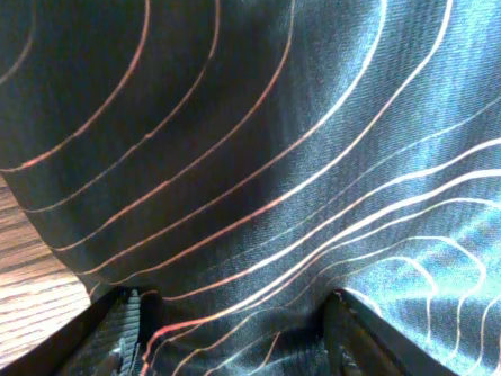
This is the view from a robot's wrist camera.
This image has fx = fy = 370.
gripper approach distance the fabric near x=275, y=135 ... 0.006 metres.
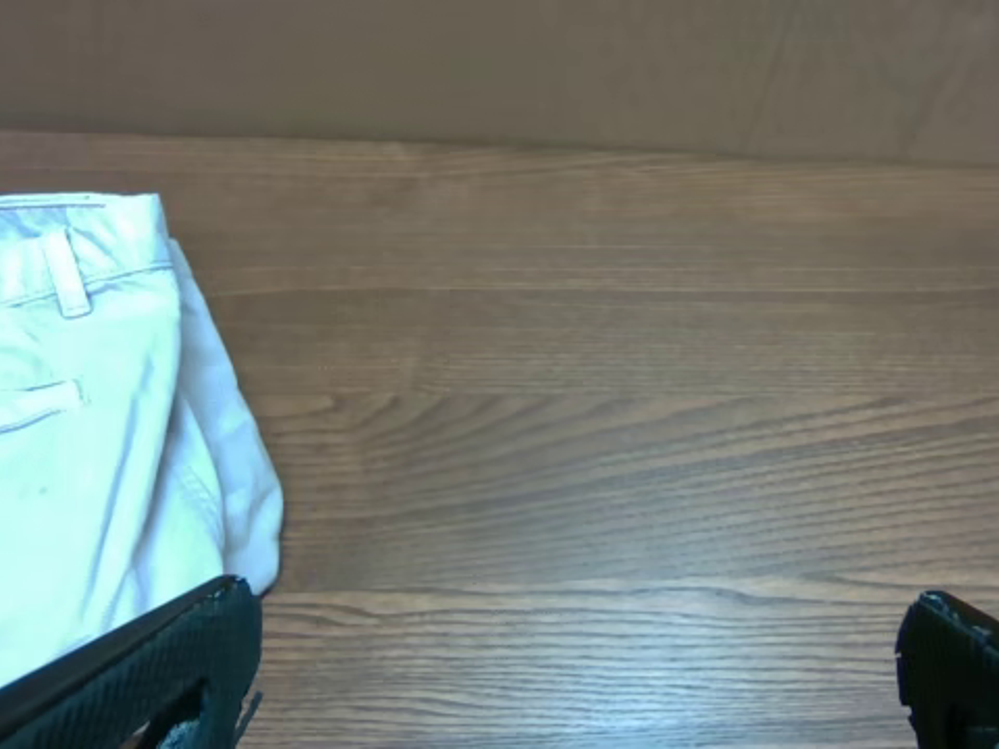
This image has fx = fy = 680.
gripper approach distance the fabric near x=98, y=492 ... 0.166 metres.
